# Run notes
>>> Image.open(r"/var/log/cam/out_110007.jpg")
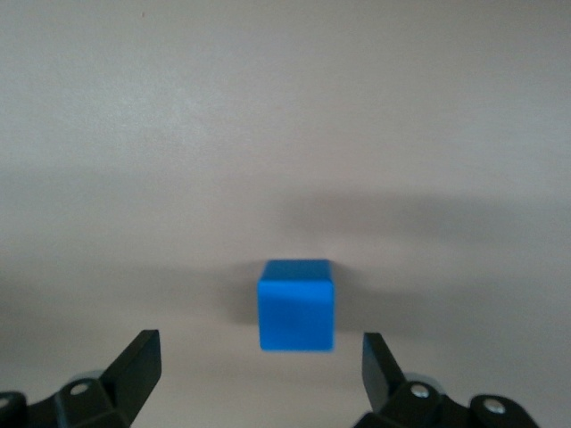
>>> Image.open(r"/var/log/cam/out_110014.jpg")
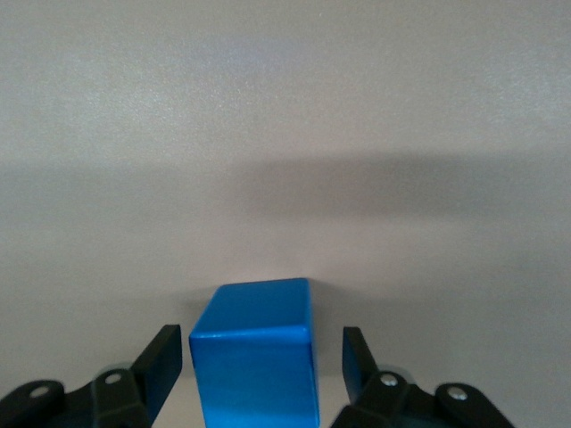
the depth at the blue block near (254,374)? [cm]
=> 13.3
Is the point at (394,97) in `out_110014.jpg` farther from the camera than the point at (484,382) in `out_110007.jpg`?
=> nope
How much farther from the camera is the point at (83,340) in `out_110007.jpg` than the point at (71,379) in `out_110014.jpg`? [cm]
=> 9.7
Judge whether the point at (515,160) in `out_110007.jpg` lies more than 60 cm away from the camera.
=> nope
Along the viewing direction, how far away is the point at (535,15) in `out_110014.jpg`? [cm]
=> 14.7
